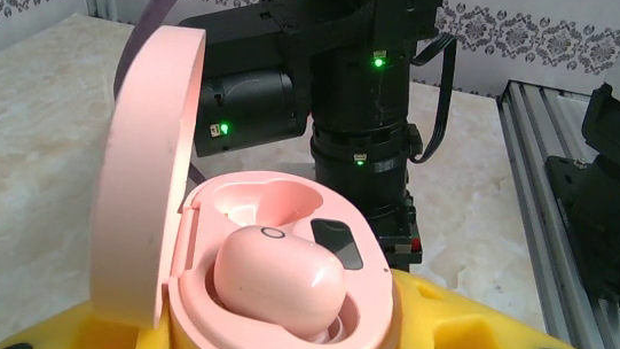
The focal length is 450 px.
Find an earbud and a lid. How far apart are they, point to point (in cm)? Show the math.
Earbud: pixel (276, 277), depth ≈ 6.8 cm
Lid: pixel (143, 176), depth ≈ 6.2 cm
Difference across the image ≈ 2.4 cm
Depth difference = 6.8 − 6.2 = 0.6 cm
Straight-line distance = √(difference across the image² + depth difference²) = √(2.4² + 0.6²) = 2.5 cm
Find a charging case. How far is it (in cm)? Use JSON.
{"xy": [156, 240], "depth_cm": 6.3}
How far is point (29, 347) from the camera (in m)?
0.063
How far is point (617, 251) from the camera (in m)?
0.400
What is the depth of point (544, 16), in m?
0.645
